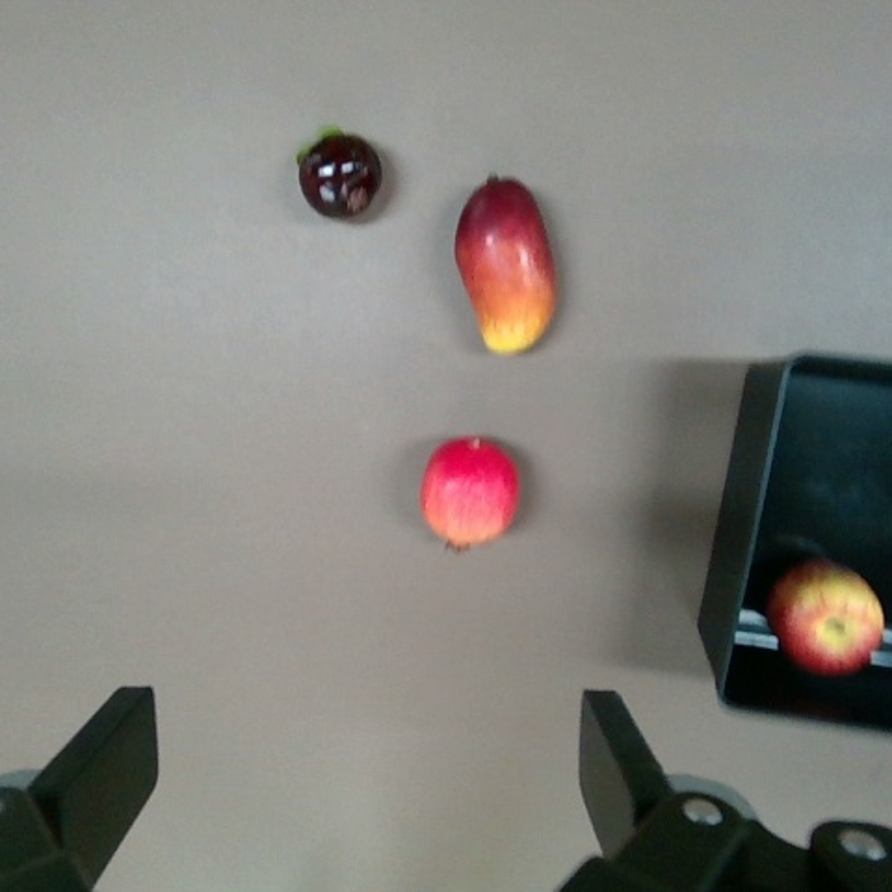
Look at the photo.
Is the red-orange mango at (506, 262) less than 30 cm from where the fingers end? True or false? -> False
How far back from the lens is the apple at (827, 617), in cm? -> The apple at (827, 617) sits about 49 cm away.
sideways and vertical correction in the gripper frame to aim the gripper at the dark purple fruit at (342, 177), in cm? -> It's 4 cm left and 23 cm up.
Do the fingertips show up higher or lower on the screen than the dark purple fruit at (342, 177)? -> The fingertips are lower in the image.
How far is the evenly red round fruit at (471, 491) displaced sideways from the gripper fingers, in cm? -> Should be 5 cm right.
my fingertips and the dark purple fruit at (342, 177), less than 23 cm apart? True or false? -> False
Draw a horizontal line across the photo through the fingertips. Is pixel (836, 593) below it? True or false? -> False.
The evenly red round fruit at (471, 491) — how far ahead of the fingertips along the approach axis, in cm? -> 35 cm along the approach axis.
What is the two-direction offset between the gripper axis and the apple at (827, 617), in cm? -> You'd move 30 cm right and 8 cm down.
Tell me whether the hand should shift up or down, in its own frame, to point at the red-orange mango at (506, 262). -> Go up.
